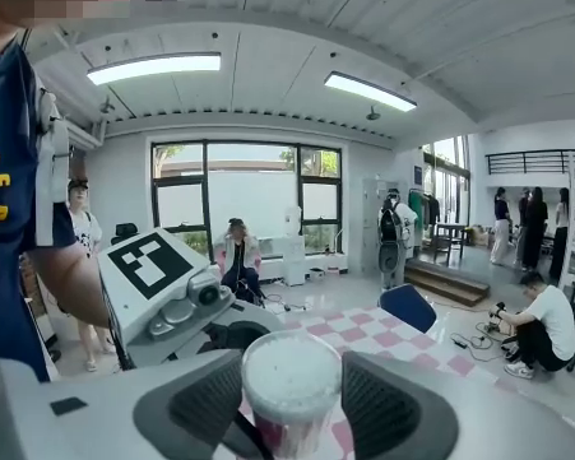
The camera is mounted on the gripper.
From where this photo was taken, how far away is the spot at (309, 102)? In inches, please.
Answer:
Around 107.5 in
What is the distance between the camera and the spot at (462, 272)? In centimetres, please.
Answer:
Around 250.2 cm
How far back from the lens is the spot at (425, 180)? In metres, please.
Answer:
Around 4.122 m
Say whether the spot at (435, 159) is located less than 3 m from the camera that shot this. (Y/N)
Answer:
N
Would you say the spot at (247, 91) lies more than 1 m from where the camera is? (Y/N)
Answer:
Y
